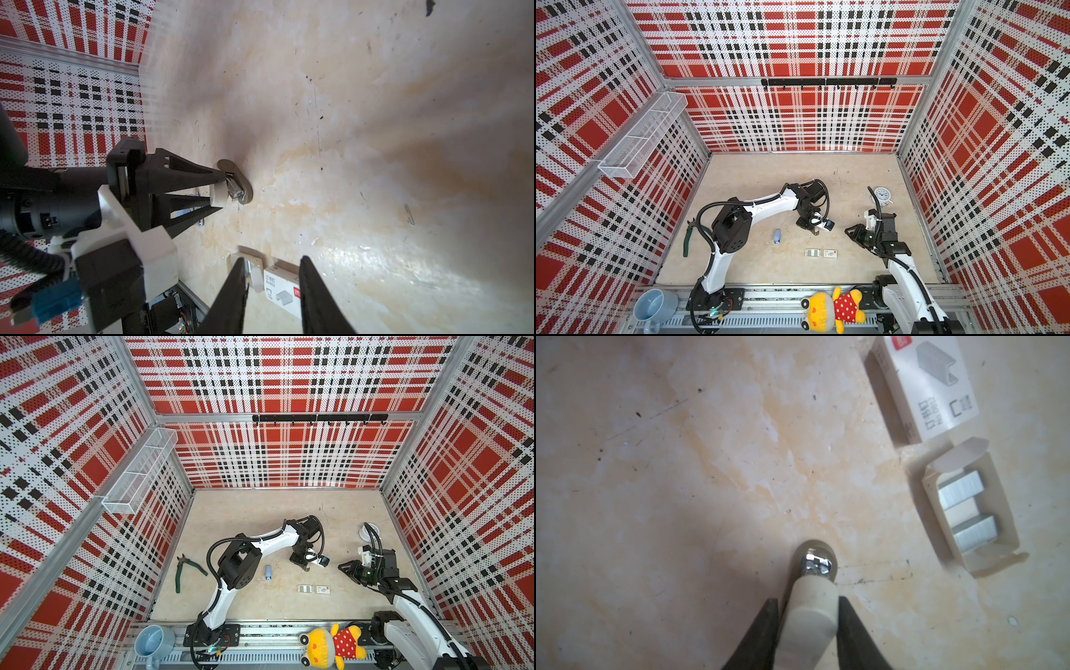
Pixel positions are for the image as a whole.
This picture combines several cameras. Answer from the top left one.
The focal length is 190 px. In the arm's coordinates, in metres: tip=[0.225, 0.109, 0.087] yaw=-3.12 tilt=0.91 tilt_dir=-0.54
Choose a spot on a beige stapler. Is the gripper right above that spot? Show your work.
Beige stapler: at (229, 167)
Going straight down, the gripper lands at: (343, 227)
Gap right in the image: about -0.147 m
Gap up in the image: about 0.040 m
Image right, in the arm's axes = (cos(yaw), sin(yaw)) = (cos(-3.12), sin(-3.12)) = (-1.000, -0.022)
Image up, in the arm's axes = (-sin(yaw), cos(yaw)) = (0.022, -1.000)
Move = gap right * image right + gap up * image up = -0.147 * (-1.000, -0.022) + 0.040 * (0.022, -1.000) = (0.148, -0.037) m
Goal = tip + move = (0.225, 0.109) + (0.148, -0.037) = (0.373, 0.072) m
Length of the move = sqrt(0.148^2 + (-0.037)^2) = 0.153 m
Lined up (within 0.02 m)? 0.153 >= 0.02, so no
